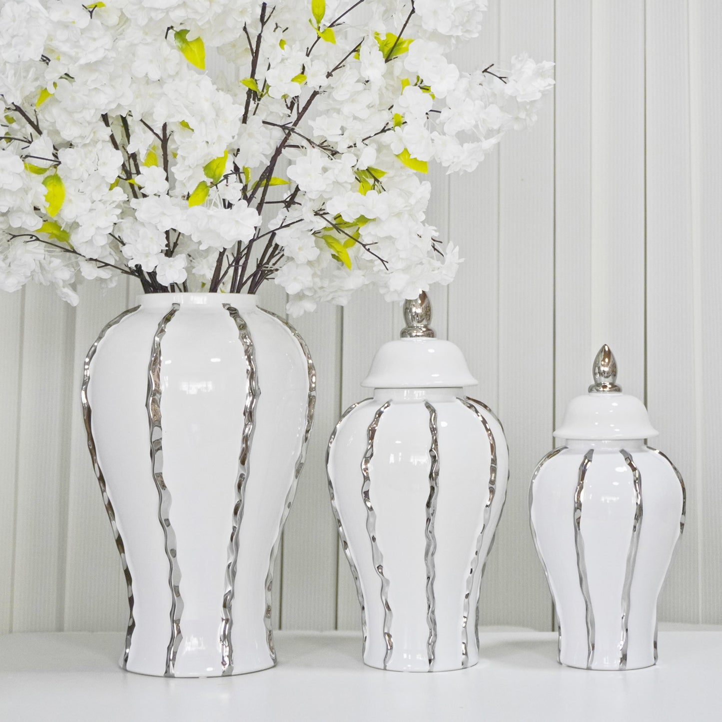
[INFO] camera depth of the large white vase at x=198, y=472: 1.41 metres
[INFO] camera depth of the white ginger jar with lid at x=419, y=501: 1.43 metres
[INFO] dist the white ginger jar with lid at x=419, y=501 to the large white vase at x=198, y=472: 0.24 metres
